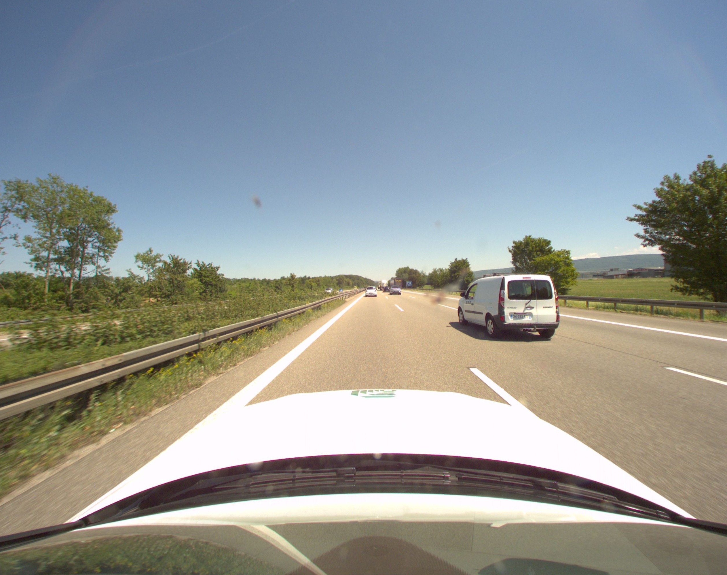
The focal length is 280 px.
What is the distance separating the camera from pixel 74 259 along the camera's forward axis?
1005 inches

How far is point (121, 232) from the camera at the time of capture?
28496 millimetres

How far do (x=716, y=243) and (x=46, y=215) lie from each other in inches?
1782

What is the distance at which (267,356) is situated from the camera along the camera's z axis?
6323mm

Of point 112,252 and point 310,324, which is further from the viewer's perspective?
point 112,252

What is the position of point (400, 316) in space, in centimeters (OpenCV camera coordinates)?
(185, 142, 1388)

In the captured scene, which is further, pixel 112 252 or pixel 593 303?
pixel 112 252

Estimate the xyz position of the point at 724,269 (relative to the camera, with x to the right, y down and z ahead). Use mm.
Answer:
(17872, -892, 13322)

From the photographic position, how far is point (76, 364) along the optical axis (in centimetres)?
348

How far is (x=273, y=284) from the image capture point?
77849 mm

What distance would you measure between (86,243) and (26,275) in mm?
5054

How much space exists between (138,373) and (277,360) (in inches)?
92.4

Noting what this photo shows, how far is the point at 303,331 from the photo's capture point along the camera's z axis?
9.71 m

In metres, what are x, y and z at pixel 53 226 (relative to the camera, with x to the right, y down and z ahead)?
(-28.12, -5.50, 26.01)

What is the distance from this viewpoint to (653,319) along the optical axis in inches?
440

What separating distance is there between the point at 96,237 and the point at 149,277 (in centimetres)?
832

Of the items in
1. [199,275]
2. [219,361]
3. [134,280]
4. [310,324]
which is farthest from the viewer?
[199,275]

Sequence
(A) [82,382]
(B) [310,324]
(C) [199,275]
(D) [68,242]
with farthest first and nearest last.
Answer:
(C) [199,275] → (D) [68,242] → (B) [310,324] → (A) [82,382]

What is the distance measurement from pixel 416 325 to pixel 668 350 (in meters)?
6.57

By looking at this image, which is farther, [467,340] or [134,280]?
[134,280]

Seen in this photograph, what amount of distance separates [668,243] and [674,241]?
2.31 ft

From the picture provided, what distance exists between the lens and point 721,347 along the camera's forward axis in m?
6.18

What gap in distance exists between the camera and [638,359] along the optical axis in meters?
5.41
